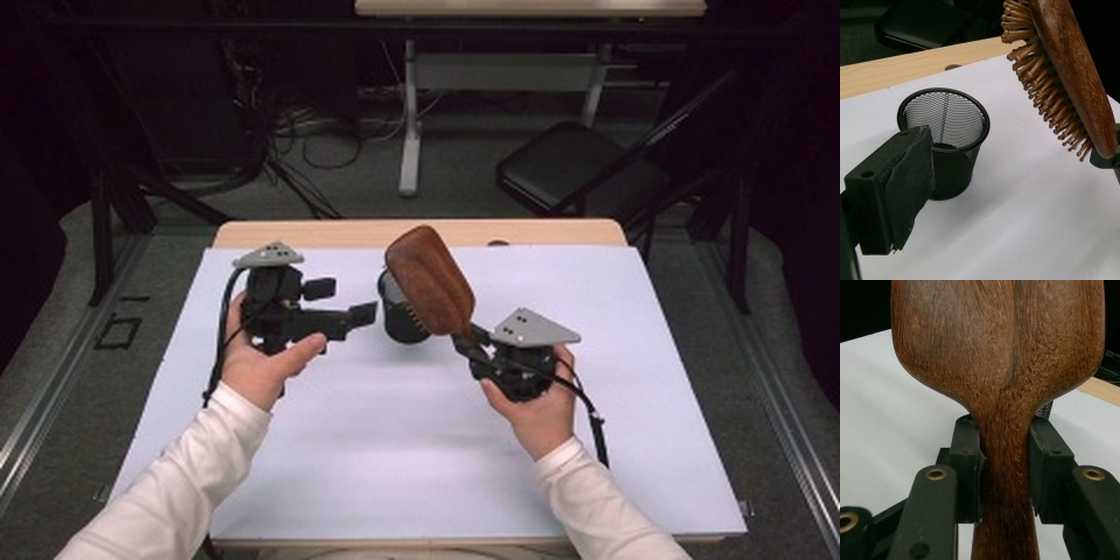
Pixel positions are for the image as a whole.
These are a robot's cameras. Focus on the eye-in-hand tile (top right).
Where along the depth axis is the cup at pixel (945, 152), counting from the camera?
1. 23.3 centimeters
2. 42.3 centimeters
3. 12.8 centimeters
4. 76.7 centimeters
1
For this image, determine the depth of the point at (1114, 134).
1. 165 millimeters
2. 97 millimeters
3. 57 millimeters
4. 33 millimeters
1
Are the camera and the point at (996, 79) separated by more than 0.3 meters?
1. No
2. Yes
2
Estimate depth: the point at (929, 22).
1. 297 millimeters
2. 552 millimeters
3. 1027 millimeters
3
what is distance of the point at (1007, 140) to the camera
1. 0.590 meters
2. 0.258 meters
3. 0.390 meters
3
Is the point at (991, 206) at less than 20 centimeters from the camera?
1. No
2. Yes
1
